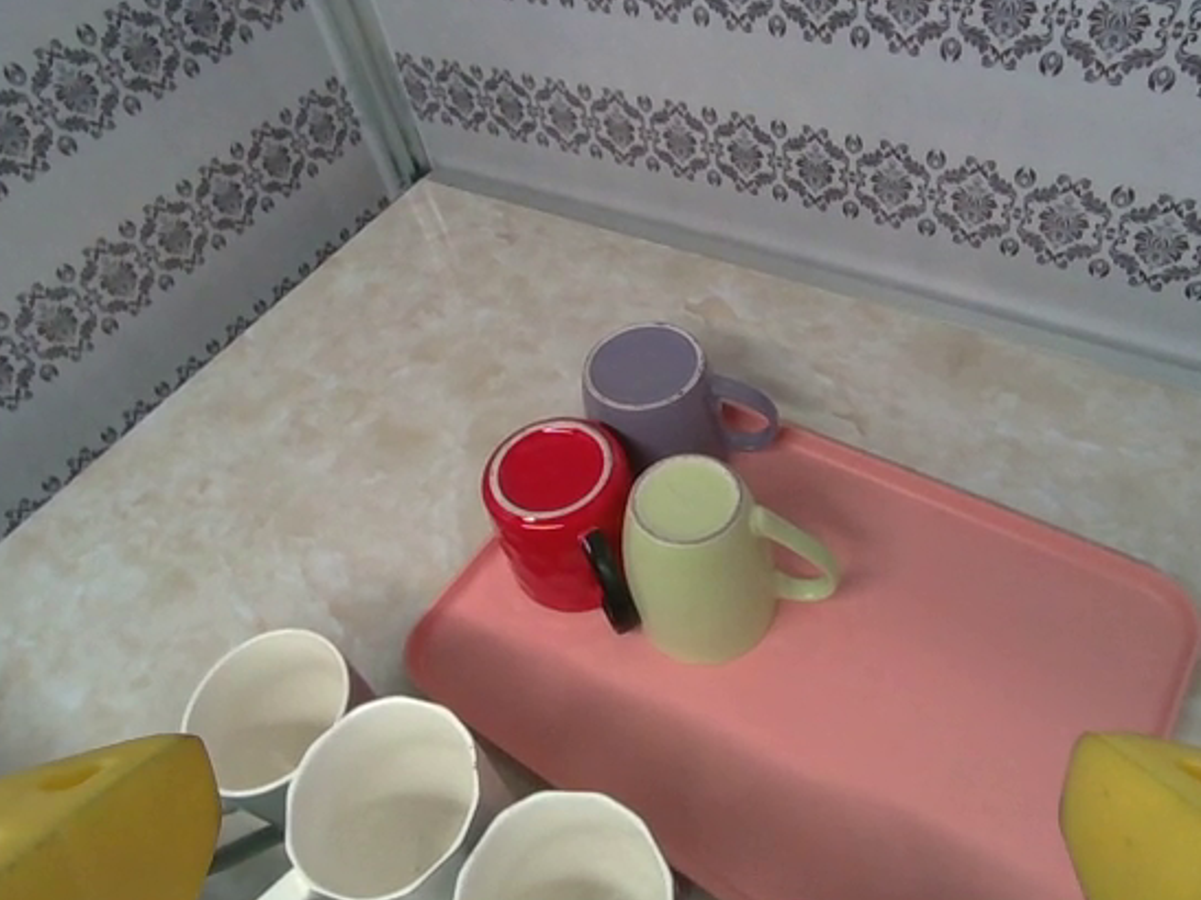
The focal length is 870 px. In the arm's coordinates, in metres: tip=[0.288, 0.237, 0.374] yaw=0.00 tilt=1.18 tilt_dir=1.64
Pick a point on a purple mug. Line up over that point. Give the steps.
Purple mug: pixel (646, 387)
Going straight down, the gripper lands: below the image
Gap right in the image: about -0.036 m
Gap up in the image: about 0.328 m
Image right, in the arm's axes = (cos(yaw), sin(yaw)) = (cos(0.00), sin(0.00)) = (1.000, 0.000)
Image up, in the arm's axes = (-sin(yaw), cos(yaw)) = (0.000, 1.000)
Move = gap right * image right + gap up * image up = -0.036 * (1.000, 0.000) + 0.328 * (0.000, 1.000) = (-0.036, 0.328) m
Target = tip + move = (0.288, 0.237) + (-0.036, 0.328) = (0.252, 0.565) m
Distance to move = sqrt((-0.036)^2 + 0.328^2) = 0.330 m
Lined up before the move (within 0.02 m)? 0.330 >= 0.02, so no
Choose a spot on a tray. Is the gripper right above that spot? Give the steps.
Tray: pixel (964, 661)
Going straight down, the gripper lands: below the image
Gap right in the image: about 0.121 m
Gap up in the image: about 0.185 m
Image right, in the arm's axes = (cos(yaw), sin(yaw)) = (cos(0.00), sin(0.00)) = (1.000, 0.000)
Image up, in the arm's axes = (-sin(yaw), cos(yaw)) = (0.000, 1.000)
Move = gap right * image right + gap up * image up = 0.121 * (1.000, 0.000) + 0.185 * (0.000, 1.000) = (0.121, 0.185) m
Target = tip + move = (0.288, 0.237) + (0.121, 0.185) = (0.409, 0.422) m
Distance to move = sqrt(0.121^2 + 0.185^2) = 0.221 m
Lined up (within 0.02 m)? 0.221 >= 0.02, so no
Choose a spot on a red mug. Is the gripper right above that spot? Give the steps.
Red mug: pixel (558, 497)
Going straight down, the gripper lands: below the image
Gap right in the image: about -0.086 m
Gap up in the image: about 0.256 m
Image right, in the arm's axes = (cos(yaw), sin(yaw)) = (cos(0.00), sin(0.00)) = (1.000, 0.000)
Image up, in the arm's axes = (-sin(yaw), cos(yaw)) = (0.000, 1.000)
Move = gap right * image right + gap up * image up = -0.086 * (1.000, 0.000) + 0.256 * (0.000, 1.000) = (-0.086, 0.256) m
Target = tip + move = (0.288, 0.237) + (-0.086, 0.256) = (0.202, 0.493) m
Distance to move = sqrt((-0.086)^2 + 0.256^2) = 0.270 m
Lined up (within 0.02 m)? 0.270 >= 0.02, so no
